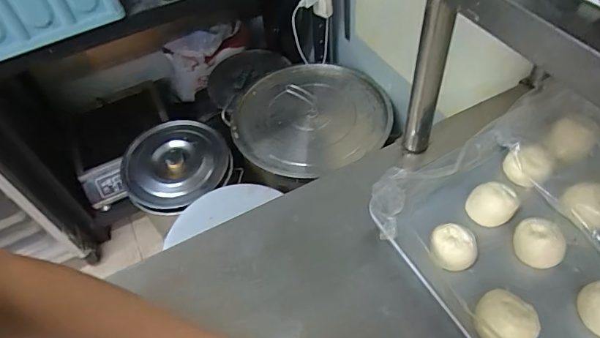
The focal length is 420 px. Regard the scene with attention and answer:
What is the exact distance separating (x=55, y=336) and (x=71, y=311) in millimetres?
21

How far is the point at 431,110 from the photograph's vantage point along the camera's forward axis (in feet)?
1.933

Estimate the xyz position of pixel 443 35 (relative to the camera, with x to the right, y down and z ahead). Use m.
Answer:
(0.165, -0.154, 0.487)

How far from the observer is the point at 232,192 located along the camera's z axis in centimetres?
115.8

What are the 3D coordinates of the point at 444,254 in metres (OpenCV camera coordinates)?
(0.175, 0.103, 0.512)

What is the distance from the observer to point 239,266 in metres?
0.555

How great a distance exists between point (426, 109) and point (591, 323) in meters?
0.316

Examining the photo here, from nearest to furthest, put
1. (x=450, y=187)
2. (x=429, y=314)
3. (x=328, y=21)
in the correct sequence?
(x=429, y=314), (x=450, y=187), (x=328, y=21)

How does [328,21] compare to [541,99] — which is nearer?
[541,99]

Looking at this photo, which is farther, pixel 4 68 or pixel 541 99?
pixel 4 68

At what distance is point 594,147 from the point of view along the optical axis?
61.6cm

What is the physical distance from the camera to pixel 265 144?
122.9cm

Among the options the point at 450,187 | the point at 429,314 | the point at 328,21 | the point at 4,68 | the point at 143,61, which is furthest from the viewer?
the point at 143,61

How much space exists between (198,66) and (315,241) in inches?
49.21

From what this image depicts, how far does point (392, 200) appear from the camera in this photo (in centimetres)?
55.4

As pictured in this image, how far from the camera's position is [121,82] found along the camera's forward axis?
1.862m

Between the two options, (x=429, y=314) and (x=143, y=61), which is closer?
(x=429, y=314)

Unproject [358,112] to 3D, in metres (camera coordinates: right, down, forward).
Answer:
(0.172, -0.168, 1.253)

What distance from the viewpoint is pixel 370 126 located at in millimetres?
1204

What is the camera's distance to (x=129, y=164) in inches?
50.38

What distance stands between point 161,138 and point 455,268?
1.046 meters

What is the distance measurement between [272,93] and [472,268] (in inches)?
36.11

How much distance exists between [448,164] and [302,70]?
87.4 cm
